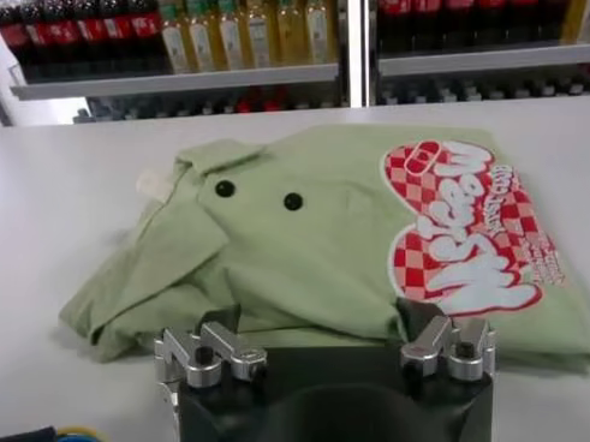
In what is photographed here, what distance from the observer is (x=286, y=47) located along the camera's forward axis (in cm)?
98.8

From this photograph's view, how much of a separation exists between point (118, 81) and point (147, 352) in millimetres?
1004

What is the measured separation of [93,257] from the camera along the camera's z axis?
0.305 metres

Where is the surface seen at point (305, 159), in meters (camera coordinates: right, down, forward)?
(0.009, -0.047, 0.300)

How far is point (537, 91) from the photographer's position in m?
1.080

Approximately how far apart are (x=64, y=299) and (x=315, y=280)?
176 millimetres

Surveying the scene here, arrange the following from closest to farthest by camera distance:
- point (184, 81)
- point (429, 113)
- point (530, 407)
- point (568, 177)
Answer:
point (530, 407) → point (568, 177) → point (429, 113) → point (184, 81)

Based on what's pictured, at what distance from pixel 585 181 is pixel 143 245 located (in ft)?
1.120

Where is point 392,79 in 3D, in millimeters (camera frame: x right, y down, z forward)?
(298, -431, 1190)

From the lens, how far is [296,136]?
322 millimetres

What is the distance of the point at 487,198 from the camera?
25.7cm

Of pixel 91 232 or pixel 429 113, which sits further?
pixel 429 113

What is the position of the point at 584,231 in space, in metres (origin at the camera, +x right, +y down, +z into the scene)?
(0.199, 0.007, 0.260)

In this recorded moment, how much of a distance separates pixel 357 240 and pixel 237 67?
893 mm

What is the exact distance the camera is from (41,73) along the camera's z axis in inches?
43.20

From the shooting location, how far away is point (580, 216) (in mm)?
274

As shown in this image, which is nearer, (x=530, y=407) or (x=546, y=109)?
(x=530, y=407)

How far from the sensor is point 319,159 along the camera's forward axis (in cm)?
29.8

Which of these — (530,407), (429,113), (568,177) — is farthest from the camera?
(429,113)

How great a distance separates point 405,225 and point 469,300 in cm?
6.4

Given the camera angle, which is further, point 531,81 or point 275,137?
point 531,81

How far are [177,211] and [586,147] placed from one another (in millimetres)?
371

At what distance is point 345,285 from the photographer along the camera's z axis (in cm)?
21.7
